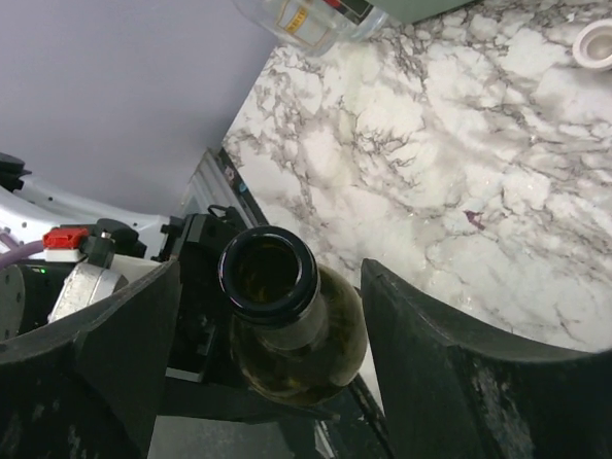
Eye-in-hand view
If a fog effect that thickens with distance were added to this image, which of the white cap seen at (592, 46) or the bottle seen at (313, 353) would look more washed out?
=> the white cap
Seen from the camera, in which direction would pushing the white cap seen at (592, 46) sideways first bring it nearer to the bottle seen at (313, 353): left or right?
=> left
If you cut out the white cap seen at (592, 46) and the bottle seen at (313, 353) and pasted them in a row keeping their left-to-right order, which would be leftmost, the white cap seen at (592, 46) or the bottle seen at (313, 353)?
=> the bottle
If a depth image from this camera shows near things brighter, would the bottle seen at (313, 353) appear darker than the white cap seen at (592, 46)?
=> no
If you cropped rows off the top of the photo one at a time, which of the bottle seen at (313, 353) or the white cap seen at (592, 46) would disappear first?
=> the white cap
